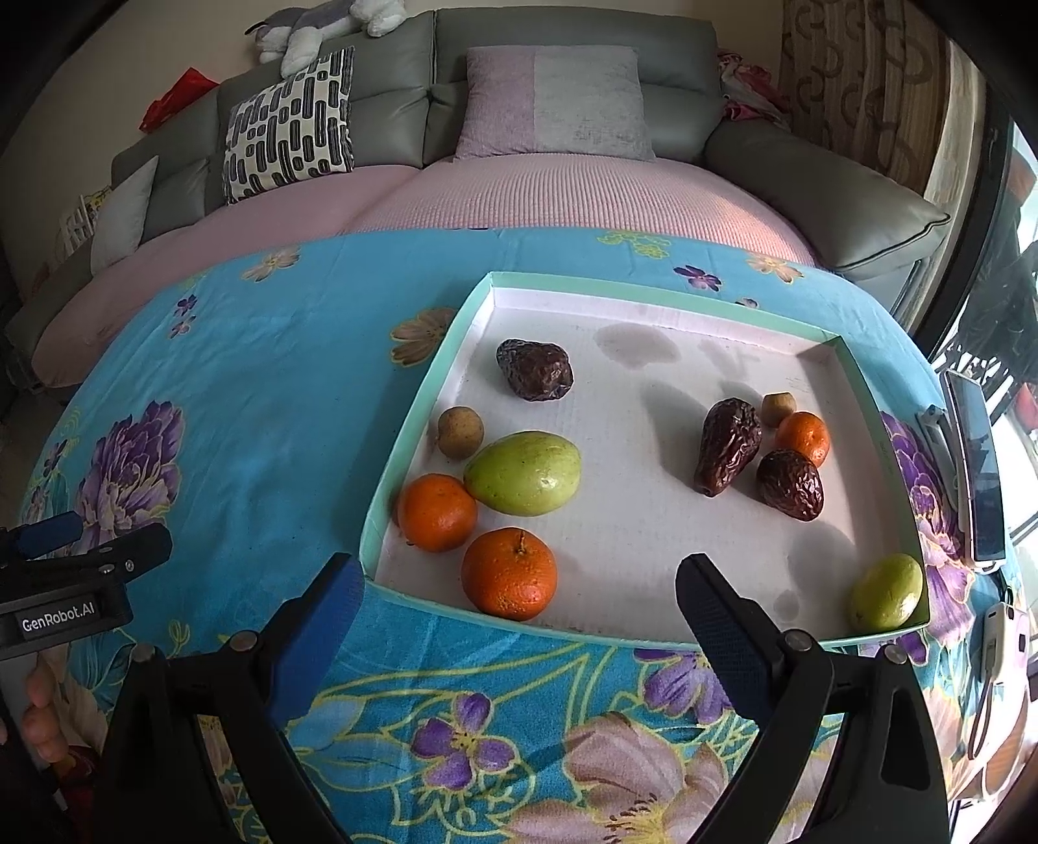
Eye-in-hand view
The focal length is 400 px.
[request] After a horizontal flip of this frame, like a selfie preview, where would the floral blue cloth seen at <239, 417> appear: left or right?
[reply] right
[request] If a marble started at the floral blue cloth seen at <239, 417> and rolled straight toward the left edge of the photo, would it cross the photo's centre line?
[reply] no
